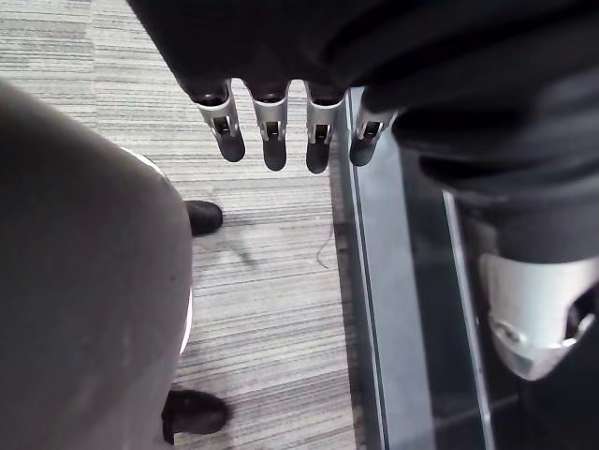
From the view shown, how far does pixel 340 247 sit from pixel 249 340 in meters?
0.262

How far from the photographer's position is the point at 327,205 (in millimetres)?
612

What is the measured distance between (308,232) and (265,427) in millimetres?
389

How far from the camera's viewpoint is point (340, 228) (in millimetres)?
616

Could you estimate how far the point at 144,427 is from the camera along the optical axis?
0.148 metres

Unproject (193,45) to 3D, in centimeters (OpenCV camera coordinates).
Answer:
(-2.9, -4.7, 7.1)

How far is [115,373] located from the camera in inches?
4.56

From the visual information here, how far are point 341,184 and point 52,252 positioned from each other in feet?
1.837

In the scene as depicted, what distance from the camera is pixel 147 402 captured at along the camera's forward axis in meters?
0.144

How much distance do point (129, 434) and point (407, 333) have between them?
1.505 feet

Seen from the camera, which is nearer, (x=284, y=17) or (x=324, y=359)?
(x=284, y=17)

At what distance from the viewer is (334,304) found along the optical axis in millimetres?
605

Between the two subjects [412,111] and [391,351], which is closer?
[412,111]

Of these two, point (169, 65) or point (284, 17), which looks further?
point (169, 65)

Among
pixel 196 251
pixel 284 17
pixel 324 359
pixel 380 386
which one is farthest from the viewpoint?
pixel 324 359

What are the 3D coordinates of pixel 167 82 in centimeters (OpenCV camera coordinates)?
(-26.6, -28.6, 54.0)

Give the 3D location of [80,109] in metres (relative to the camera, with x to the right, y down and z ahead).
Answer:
(-0.401, -0.218, 0.500)

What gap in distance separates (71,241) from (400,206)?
0.487 meters

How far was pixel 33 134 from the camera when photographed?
0.291 feet

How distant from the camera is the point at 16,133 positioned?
0.083m

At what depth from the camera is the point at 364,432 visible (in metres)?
0.607

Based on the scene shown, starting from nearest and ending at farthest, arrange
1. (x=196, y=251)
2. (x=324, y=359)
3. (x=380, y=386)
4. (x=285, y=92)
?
(x=285, y=92) → (x=380, y=386) → (x=196, y=251) → (x=324, y=359)

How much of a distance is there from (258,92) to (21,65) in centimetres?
64.7
